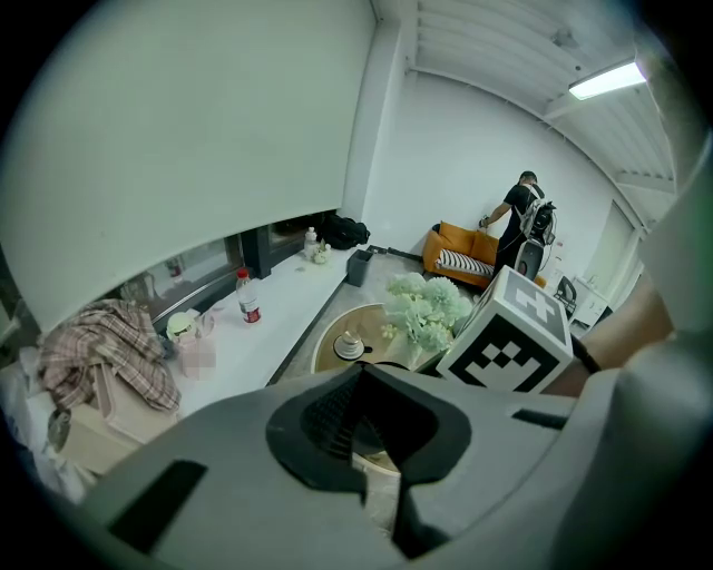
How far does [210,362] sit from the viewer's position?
15.85 inches

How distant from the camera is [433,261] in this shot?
6.339 ft

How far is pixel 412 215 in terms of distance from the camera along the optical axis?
237.6 centimetres

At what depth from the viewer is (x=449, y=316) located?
8.96 inches

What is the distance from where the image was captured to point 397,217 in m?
2.44

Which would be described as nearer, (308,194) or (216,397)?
(216,397)

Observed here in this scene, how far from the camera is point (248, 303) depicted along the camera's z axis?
1.655ft

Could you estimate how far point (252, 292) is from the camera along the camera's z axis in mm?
508

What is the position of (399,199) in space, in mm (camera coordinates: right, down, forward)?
(621, -1238, 2302)

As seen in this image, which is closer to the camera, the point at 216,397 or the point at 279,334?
the point at 216,397

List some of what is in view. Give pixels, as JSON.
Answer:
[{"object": "person", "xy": [521, 217]}]

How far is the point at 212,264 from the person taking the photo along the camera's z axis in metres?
0.72

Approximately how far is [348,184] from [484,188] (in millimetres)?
2068

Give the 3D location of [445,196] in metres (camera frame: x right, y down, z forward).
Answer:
(1.278, -1.269, 2.133)

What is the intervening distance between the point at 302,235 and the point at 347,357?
1.18 metres

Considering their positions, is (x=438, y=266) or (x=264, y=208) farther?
(x=438, y=266)

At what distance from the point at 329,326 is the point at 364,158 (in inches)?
55.65

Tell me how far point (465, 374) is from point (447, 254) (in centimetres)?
217.3
